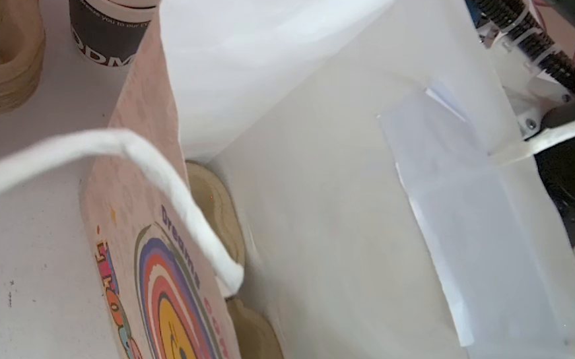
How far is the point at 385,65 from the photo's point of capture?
7.96 inches

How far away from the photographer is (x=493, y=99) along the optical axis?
6.77 inches

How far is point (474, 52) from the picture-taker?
0.17m

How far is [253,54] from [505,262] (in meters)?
0.12

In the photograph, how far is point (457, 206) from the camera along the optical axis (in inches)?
7.64

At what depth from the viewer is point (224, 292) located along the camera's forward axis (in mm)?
106

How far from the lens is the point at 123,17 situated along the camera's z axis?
0.28 m

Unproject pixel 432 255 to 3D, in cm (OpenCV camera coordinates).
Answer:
(5.9, 3.1, 20.8)

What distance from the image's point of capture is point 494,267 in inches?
7.39

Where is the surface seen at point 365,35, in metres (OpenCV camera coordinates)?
(0.032, -0.059, 0.206)

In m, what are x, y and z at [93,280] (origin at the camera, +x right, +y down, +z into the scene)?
(-0.153, 0.074, 0.324)

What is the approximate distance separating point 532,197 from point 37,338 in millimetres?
309

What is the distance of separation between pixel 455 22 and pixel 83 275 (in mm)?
289

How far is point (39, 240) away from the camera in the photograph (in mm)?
310

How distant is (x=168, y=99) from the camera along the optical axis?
0.11m
